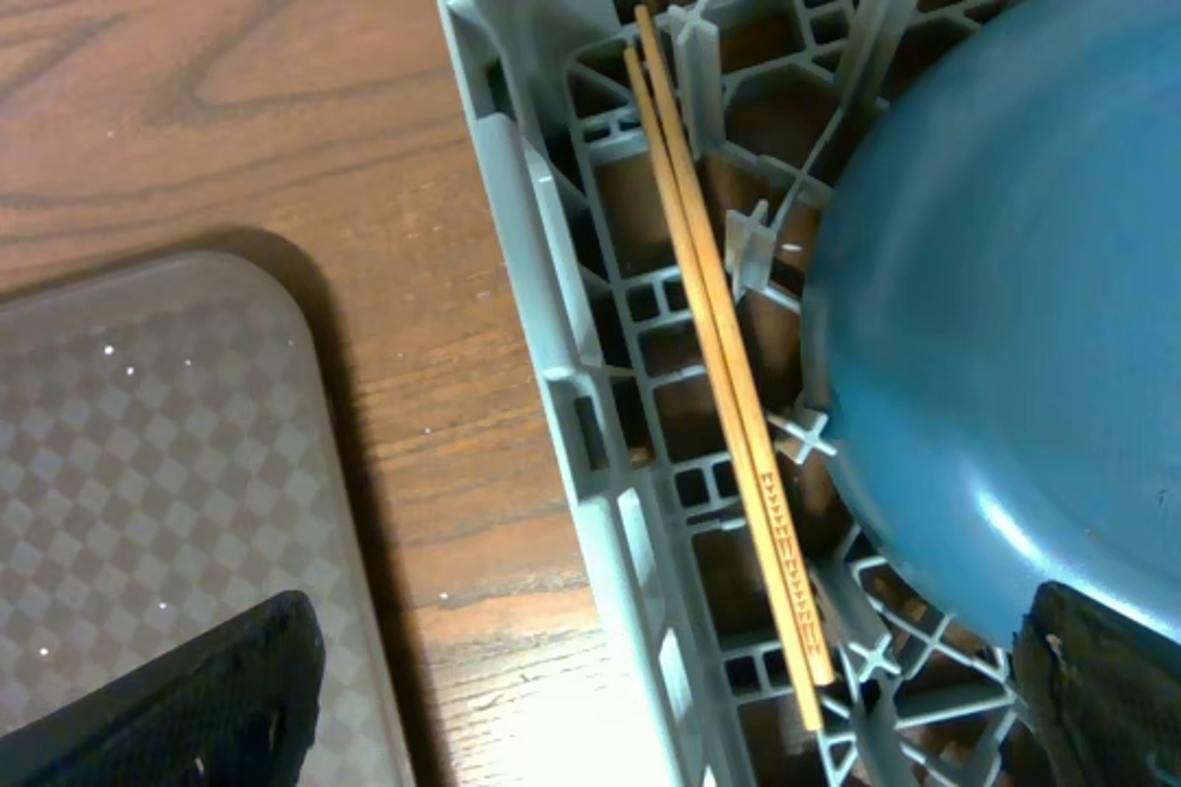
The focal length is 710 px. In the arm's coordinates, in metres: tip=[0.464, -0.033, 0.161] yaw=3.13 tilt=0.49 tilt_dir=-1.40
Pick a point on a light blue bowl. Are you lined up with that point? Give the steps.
Light blue bowl: at (1085, 313)
Spot straight below the gripper: (704, 515)
Offset right in the picture ~ 0.088 m
Offset up in the picture ~ 0.055 m
Picture right, in the arm's axes = (cos(yaw), sin(yaw)) = (cos(3.13), sin(3.13)) = (-1.000, 0.012)
Picture up, in the arm's axes = (-sin(yaw), cos(yaw)) = (-0.012, -1.000)
Move = offset right * picture right + offset up * picture up = 0.088 * (-1.000, 0.012) + 0.055 * (-0.012, -1.000) = (-0.089, -0.054) m
New position = tip + move = (0.464, -0.033) + (-0.089, -0.054) = (0.375, -0.087) m
Distance to move = sqrt((-0.089)**2 + (-0.054)**2) = 0.104 m
Lined up (within 0.02 m)? 0.104 >= 0.02, so no
